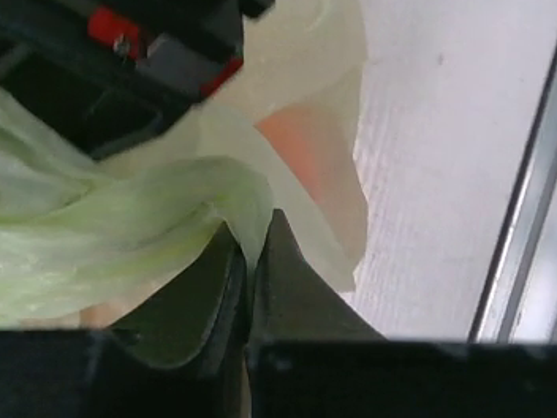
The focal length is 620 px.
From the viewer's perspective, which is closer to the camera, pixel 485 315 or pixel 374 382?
pixel 374 382

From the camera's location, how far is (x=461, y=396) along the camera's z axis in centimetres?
3.2

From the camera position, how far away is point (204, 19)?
6.7 cm

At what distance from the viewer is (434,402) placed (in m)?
0.03

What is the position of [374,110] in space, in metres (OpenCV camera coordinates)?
(0.046, -0.048, 0.298)

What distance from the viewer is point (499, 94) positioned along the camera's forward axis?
304mm

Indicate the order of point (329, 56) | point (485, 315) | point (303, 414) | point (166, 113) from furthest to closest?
point (485, 315) > point (329, 56) > point (166, 113) > point (303, 414)

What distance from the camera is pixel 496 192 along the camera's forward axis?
0.31 m

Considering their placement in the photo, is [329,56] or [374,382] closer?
[374,382]

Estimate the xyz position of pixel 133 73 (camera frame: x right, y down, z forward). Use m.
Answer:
(-0.018, -0.017, 0.077)

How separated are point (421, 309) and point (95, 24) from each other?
276 millimetres

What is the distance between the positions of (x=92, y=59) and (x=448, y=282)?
27.4 cm

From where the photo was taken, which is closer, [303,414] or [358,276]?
[303,414]

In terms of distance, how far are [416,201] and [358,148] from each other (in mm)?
40

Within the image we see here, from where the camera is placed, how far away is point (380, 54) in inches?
11.56

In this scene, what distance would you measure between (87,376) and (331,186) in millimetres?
263

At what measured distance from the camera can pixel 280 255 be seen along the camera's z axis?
0.11 metres

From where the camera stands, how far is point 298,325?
0.08 metres

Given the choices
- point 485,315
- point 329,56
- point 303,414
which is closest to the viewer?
point 303,414

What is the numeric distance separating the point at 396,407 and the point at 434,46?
0.29 meters

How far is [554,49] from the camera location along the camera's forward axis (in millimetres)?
304

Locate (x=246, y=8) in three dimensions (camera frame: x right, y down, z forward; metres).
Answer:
(-0.004, -0.025, 0.074)

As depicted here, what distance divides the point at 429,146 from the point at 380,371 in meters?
0.28
